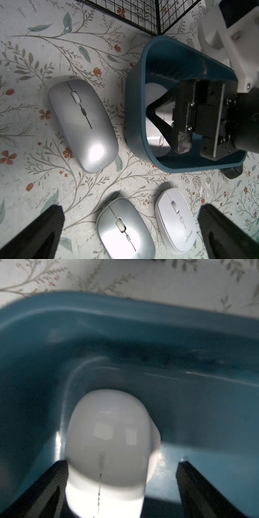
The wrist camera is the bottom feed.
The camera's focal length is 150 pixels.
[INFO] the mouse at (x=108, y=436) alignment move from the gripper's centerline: 1 cm left, 2 cm up
